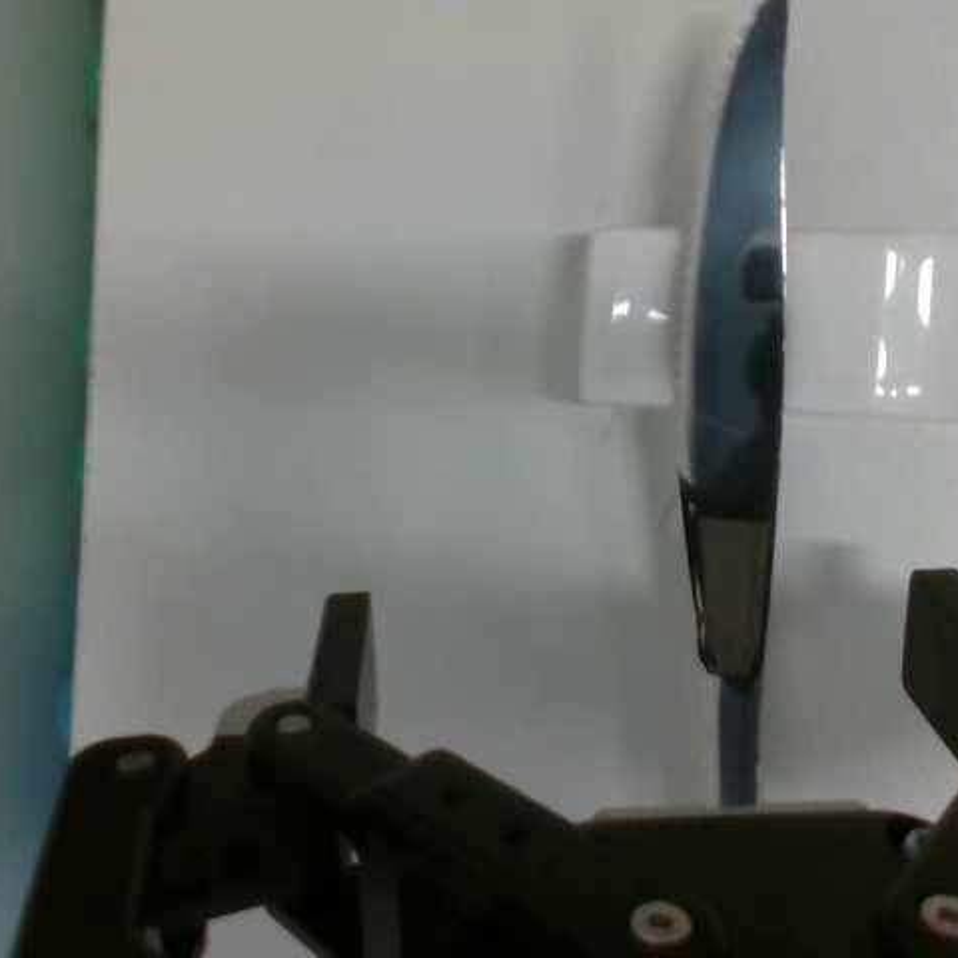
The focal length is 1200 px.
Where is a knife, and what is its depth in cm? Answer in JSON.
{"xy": [735, 288], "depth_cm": 20.4}
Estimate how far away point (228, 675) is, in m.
0.260
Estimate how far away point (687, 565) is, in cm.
21.8
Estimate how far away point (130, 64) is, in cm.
25.7
